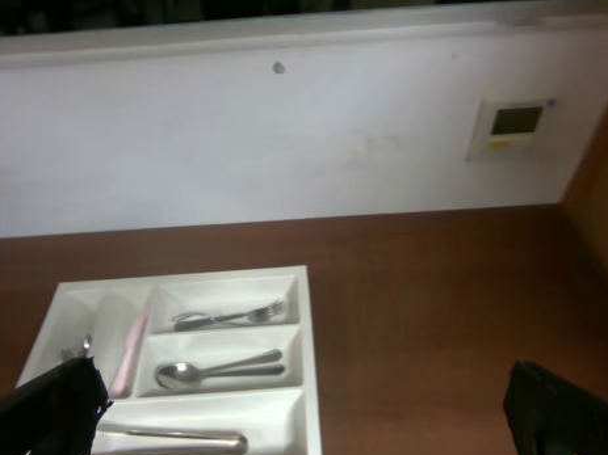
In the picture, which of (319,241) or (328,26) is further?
(319,241)

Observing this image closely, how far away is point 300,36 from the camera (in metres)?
0.64

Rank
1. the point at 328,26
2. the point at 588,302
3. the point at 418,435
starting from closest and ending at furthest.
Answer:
the point at 418,435
the point at 328,26
the point at 588,302

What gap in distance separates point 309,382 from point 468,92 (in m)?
0.54

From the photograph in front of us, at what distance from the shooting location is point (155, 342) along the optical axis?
0.67 m

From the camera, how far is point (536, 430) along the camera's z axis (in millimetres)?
83

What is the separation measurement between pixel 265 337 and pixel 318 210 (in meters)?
0.32

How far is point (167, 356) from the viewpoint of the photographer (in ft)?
2.22

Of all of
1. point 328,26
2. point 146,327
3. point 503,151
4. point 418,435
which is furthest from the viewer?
point 503,151

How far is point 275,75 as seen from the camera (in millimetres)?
682

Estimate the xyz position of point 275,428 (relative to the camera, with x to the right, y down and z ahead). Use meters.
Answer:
(-0.041, 0.285, 0.605)

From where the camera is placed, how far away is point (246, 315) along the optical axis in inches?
28.90

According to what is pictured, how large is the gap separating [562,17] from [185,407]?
2.625 feet

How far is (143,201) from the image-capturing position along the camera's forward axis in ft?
2.80

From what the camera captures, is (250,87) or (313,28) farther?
(250,87)

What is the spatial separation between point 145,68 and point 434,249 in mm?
606

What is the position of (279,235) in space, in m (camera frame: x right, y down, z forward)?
(-0.051, 0.016, 0.870)

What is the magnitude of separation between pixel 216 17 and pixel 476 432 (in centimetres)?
73.0

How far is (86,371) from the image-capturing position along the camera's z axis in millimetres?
89

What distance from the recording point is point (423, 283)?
0.77 m

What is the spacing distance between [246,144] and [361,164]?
8.68 inches

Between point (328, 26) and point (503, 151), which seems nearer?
point (328, 26)

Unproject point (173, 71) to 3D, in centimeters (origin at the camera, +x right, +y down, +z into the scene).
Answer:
(-20.6, -24.8, 66.9)
